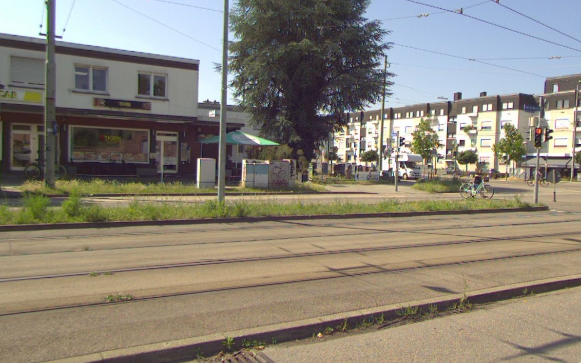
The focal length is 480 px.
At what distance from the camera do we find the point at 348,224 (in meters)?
11.5

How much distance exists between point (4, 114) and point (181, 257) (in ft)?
76.8

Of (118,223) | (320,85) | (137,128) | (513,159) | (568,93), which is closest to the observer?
(118,223)

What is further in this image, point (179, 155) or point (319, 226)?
point (179, 155)

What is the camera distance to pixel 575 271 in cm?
695

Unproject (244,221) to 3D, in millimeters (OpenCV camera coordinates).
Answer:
(-1072, 903, 11166)

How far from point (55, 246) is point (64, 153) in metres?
21.7

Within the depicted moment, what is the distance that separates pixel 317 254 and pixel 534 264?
3395 millimetres

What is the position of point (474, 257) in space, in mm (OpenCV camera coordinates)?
(3023, 1197, 7846)

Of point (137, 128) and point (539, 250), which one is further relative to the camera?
point (137, 128)

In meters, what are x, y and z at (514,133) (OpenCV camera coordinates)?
(30.18, -6.19, 64.18)

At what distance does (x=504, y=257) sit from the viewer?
804 cm

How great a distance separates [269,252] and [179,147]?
23916 millimetres

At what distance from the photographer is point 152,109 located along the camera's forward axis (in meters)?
27.5

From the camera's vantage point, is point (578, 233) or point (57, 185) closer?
point (578, 233)

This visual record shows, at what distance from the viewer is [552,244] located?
377 inches

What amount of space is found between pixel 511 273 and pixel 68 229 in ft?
25.7

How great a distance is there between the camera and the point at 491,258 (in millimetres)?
7816

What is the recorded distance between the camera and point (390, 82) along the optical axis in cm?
4253

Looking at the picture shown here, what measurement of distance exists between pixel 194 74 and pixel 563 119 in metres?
61.6

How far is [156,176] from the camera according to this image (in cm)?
2725

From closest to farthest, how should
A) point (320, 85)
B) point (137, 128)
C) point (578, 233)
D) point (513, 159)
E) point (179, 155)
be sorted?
point (578, 233) < point (179, 155) < point (137, 128) < point (320, 85) < point (513, 159)

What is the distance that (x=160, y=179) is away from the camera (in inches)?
982
